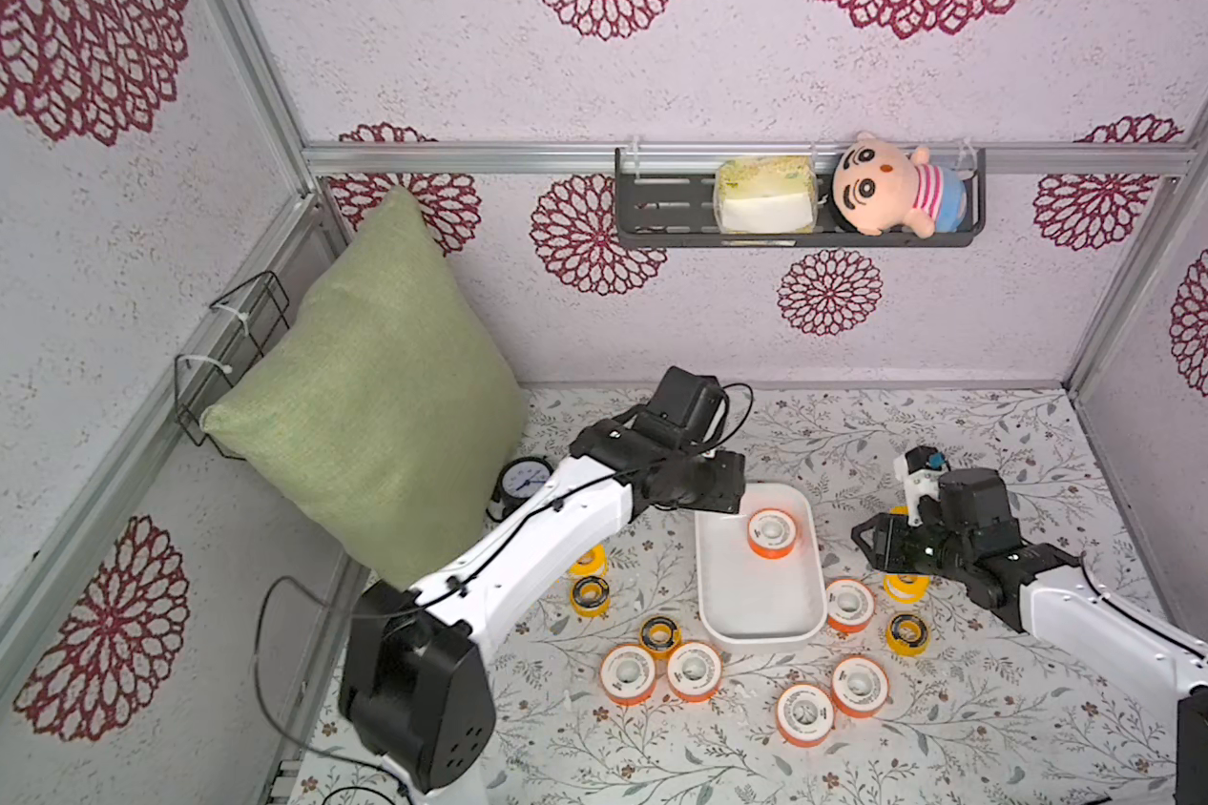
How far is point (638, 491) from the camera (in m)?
0.598
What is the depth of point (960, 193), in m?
0.891
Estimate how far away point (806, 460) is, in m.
1.137
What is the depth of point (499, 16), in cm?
83.4
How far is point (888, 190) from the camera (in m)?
0.864
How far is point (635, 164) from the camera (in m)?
0.942
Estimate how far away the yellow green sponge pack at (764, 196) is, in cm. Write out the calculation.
Endpoints: (712, 196), (817, 196)
Real size ≈ 13.6 cm
Size in pixels = 817 - 712 = 105 px
Focal length ≈ 710 px
Distance from the camera = focal length · real size / size in pixels = 710 · 13.6 / 105 = 92.0 cm
